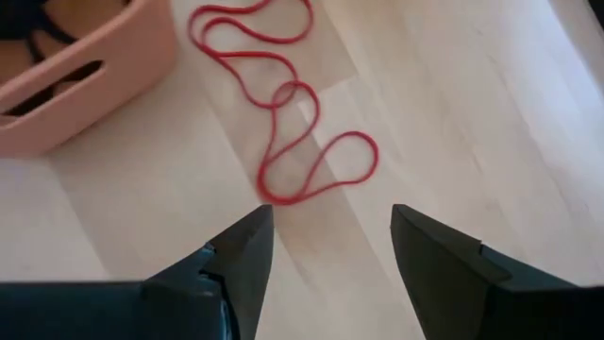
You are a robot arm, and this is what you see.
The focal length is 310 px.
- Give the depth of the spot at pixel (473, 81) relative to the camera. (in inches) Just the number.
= 8.4
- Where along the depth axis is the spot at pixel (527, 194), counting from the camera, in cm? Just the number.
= 21.3
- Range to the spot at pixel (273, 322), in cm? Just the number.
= 18.2
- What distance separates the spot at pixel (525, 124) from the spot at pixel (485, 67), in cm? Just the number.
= 5.0
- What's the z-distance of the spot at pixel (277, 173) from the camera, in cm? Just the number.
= 18.9
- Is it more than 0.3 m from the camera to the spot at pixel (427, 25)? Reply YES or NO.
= NO
